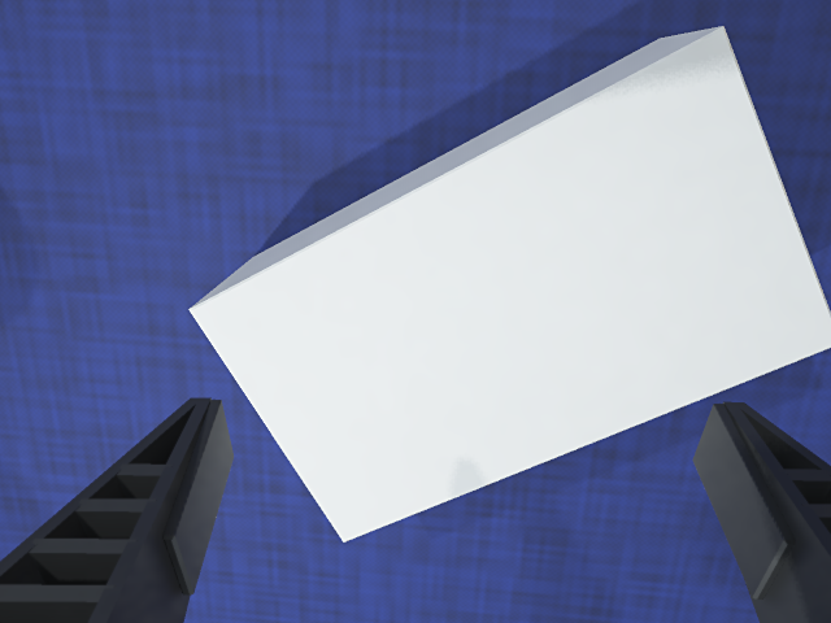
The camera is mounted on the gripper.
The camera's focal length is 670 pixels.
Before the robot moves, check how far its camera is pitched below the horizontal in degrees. 70°
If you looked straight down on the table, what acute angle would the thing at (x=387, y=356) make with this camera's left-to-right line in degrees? 28°
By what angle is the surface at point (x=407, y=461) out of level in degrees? 0°
